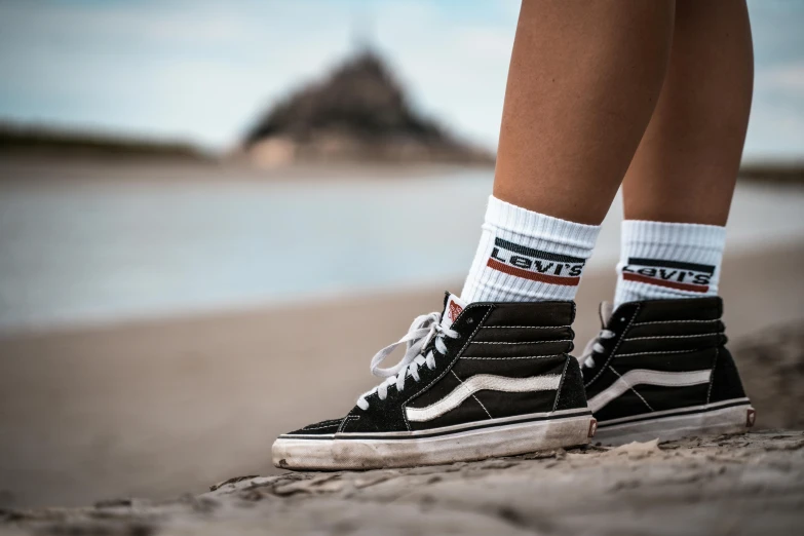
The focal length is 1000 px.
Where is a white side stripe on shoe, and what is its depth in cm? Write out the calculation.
Location: (481, 386)
Edge pixels: (405, 411), (559, 374)
Apparent size = √((559 − 405)² + (411 − 374)²) = 158 px
True size ≈ 13.1 cm
Depth = focal length × true size ÷ apparent size = 1000 × 13.1 ÷ 158 = 82.9 cm
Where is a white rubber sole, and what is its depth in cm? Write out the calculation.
Location: (432, 444)
Edge pixels: (275, 459), (592, 428)
Apparent size = √((592 − 275)² + (459 − 428)²) = 319 px
True size ≈ 26.2 cm
Depth = focal length × true size ÷ apparent size = 1000 × 26.2 ÷ 319 = 82.1 cm
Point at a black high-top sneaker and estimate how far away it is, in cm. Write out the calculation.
Location: (458, 392)
Edge pixels: (273, 457), (569, 355)
Apparent size = √((569 − 273)² + (457 − 355)²) = 313 px
True size ≈ 25.9 cm
Depth = focal length × true size ÷ apparent size = 1000 × 25.9 ÷ 313 = 82.7 cm
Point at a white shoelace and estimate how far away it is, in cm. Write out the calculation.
Location: (411, 355)
Edge pixels: (358, 406), (441, 314)
Apparent size = √((441 − 358)² + (406 − 314)²) = 124 px
True size ≈ 10.7 cm
Depth = focal length × true size ÷ apparent size = 1000 × 10.7 ÷ 124 = 86.3 cm
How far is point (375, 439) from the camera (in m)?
0.823
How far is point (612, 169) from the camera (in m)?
0.777
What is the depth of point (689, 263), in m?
0.917
